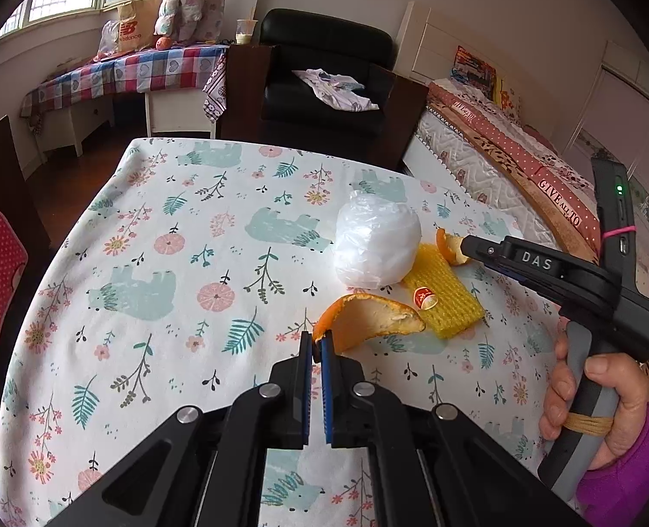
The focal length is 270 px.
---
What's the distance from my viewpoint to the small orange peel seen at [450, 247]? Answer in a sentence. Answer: The picture puts the small orange peel seen at [450, 247] at a depth of 22.1 cm.
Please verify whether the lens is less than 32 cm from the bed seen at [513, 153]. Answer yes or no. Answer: No
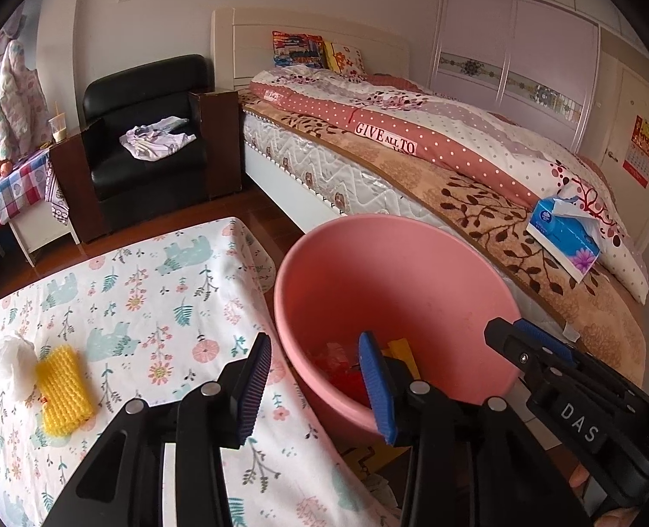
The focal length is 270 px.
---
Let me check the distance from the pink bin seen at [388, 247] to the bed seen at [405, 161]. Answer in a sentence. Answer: The bed seen at [405, 161] lies at a distance from the pink bin seen at [388, 247] of about 30.6 cm.
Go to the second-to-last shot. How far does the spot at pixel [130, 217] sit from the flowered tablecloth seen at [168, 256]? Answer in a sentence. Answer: Measured in 3D, the distance from the flowered tablecloth seen at [168, 256] to the spot at pixel [130, 217] is 6.0 cm.
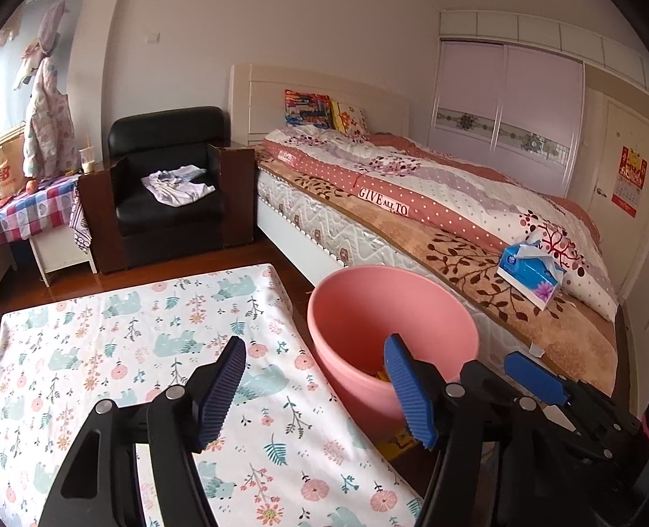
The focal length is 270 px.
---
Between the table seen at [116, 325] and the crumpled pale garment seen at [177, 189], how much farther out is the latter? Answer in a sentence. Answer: Along the optical axis, the crumpled pale garment seen at [177, 189] is offset behind the table seen at [116, 325] by 84.3 cm.
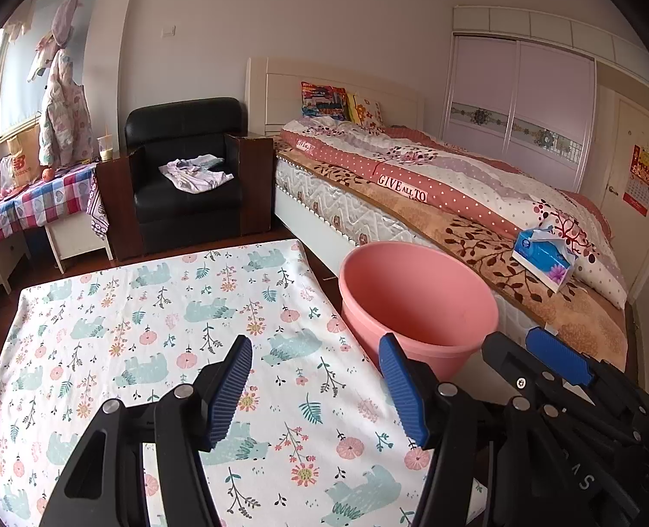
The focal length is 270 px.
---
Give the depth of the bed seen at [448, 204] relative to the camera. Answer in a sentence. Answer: Seen from the camera, the bed seen at [448, 204] lies at a depth of 62.0 cm.
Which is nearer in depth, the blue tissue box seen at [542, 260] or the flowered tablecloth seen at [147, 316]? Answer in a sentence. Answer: The blue tissue box seen at [542, 260] and the flowered tablecloth seen at [147, 316] differ in depth, and the closer of them is the flowered tablecloth.
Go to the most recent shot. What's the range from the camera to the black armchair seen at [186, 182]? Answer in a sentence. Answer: The black armchair seen at [186, 182] has a depth from the camera of 110.5 cm.
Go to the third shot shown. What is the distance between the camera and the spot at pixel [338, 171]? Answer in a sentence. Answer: Seen from the camera, the spot at pixel [338, 171] lies at a depth of 88.3 cm.
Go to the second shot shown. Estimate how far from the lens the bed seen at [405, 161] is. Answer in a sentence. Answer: The bed seen at [405, 161] lies at roughly 51.2 cm from the camera.
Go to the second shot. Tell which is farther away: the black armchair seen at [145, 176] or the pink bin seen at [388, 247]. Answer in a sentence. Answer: Of the two, the black armchair seen at [145, 176] and the pink bin seen at [388, 247], the farther is the black armchair.
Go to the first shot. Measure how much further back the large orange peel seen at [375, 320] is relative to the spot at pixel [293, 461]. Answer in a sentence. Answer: Behind the spot at pixel [293, 461], at a greater camera distance, sits the large orange peel seen at [375, 320], by 4.0 cm.
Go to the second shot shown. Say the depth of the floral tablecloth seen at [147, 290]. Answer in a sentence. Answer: Along the camera's viewing axis, the floral tablecloth seen at [147, 290] is 22.0 cm out.
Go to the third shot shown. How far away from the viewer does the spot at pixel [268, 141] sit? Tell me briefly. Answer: The depth of the spot at pixel [268, 141] is 139.7 cm.
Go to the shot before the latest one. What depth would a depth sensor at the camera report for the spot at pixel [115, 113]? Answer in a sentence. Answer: The estimated depth of the spot at pixel [115, 113] from the camera is 114.1 cm.
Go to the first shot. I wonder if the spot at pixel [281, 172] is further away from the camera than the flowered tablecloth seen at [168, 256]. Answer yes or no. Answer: Yes
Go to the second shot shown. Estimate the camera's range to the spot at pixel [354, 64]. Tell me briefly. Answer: The depth of the spot at pixel [354, 64] is 155.6 cm.
